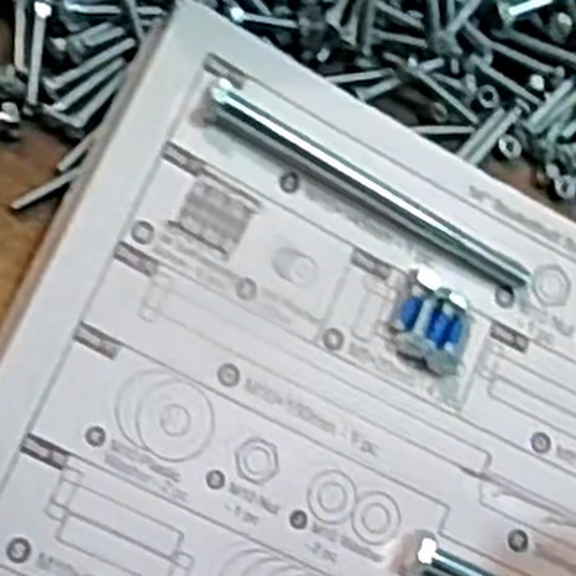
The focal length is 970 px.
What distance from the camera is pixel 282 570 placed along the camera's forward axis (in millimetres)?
363

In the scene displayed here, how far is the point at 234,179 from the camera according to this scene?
392 mm

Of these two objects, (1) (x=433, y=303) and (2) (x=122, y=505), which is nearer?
(2) (x=122, y=505)

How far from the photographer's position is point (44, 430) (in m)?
0.34

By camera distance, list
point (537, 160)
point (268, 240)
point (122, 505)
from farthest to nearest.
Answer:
1. point (537, 160)
2. point (268, 240)
3. point (122, 505)

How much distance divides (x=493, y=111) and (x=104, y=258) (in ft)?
0.65

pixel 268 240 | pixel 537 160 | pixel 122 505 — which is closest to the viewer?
pixel 122 505

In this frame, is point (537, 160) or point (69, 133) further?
point (537, 160)

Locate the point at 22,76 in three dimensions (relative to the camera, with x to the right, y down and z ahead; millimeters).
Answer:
(-106, -83, 396)

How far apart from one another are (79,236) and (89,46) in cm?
9.0

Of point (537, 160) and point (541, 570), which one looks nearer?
point (541, 570)

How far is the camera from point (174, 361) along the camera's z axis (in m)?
0.37

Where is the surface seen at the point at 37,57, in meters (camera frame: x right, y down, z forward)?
(-0.101, -0.091, 0.398)

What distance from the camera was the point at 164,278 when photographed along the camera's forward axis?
1.223 feet

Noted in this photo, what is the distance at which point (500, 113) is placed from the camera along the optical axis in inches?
18.18

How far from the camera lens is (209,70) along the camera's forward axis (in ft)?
1.30

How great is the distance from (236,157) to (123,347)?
8.9 centimetres

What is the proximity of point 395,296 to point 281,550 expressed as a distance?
0.370 feet

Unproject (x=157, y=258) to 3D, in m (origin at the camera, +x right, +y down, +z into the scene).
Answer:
(-0.050, -0.011, 0.373)

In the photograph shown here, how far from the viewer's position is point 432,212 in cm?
41.9

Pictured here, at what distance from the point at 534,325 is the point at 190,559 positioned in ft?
0.58

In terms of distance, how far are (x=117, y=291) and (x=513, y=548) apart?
191 millimetres

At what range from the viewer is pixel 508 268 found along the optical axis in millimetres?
422
